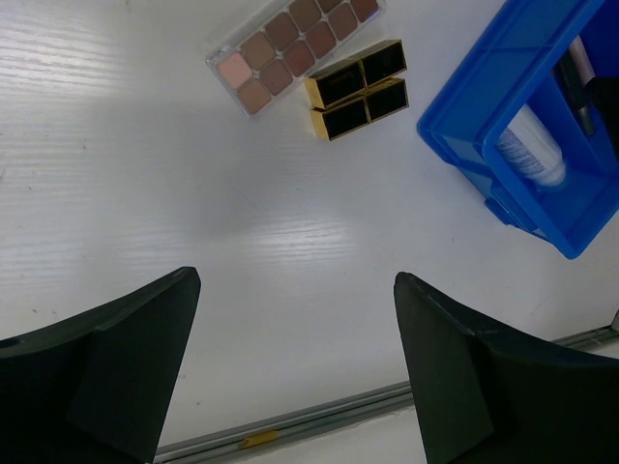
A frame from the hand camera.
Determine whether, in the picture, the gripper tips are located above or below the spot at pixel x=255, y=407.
above
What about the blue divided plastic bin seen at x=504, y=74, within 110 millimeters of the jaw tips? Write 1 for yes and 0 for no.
0
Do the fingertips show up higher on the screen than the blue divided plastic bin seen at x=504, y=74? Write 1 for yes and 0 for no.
0
